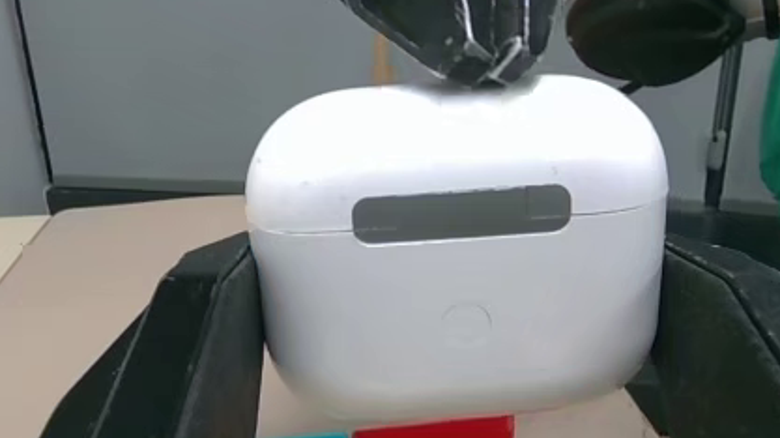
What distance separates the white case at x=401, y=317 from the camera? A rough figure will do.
approx. 9 cm
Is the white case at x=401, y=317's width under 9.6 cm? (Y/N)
Y
